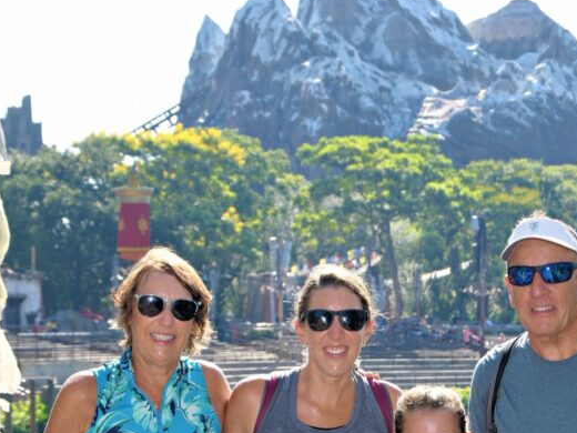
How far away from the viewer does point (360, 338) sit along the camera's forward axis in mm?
2904

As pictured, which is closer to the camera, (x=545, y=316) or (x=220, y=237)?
(x=545, y=316)

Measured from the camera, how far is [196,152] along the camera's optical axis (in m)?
53.9

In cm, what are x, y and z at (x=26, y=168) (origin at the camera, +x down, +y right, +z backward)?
(-215, -1170, -5546)

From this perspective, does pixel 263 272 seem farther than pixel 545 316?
Yes

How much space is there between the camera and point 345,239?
5183 centimetres

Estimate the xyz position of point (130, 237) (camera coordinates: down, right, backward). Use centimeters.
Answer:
(42, -321, -2502)

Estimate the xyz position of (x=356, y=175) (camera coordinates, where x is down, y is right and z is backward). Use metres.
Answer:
(-1.67, 2.82, -49.88)

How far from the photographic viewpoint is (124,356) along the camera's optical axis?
2869 mm

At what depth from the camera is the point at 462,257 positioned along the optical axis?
172 ft

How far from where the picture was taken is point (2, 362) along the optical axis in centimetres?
607

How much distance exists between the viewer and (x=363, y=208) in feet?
164

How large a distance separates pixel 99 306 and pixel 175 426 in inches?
2096

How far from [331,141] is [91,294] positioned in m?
12.5

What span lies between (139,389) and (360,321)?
0.54 meters

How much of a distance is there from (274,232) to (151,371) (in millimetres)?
51569

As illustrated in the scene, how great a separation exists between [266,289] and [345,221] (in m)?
5.13

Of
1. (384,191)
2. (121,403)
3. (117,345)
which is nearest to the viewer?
(121,403)

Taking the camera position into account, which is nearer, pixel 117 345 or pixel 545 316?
pixel 545 316

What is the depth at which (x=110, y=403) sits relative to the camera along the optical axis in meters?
2.74

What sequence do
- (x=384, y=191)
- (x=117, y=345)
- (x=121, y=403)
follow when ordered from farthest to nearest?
(x=384, y=191) → (x=117, y=345) → (x=121, y=403)

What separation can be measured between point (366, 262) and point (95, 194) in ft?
41.9

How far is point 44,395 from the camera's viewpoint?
27181mm
